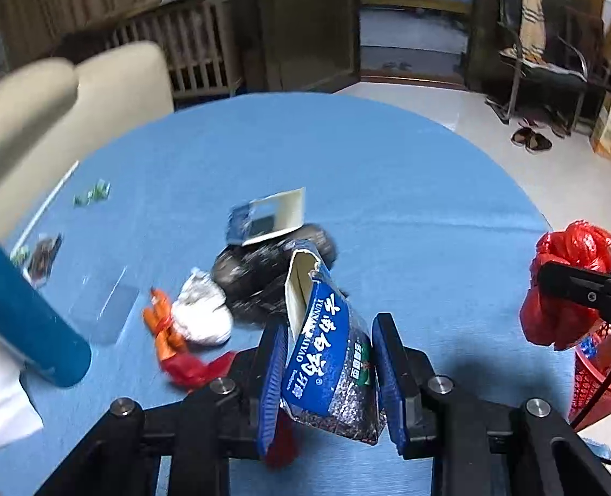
Depth order question: does the spot at pixel (264, 312) come after the spot at pixel (600, 306) going away from the camera?
A: Yes
B: No
Answer:
A
From this vantage point, how far off is the spot at pixel (245, 219)?
A: 23.2 inches
B: 6.8 inches
C: 12.6 inches
Answer:
C
Compute the depth of the spot at pixel (409, 462) in camera coordinates.
A: 3.5 inches
B: 2.3 inches
C: 5.3 inches
D: 8.1 inches
Answer:
D
Tell me if the spot at pixel (377, 109) is nearer to the camera than 11 inches.
A: No
B: Yes
Answer:
A
